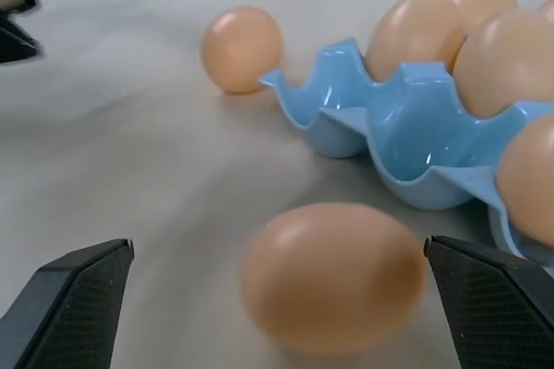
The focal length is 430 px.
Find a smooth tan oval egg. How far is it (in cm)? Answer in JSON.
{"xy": [424, 26], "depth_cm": 19.4}
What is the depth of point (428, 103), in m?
0.164
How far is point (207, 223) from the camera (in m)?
0.164
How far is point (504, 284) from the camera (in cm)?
7.2
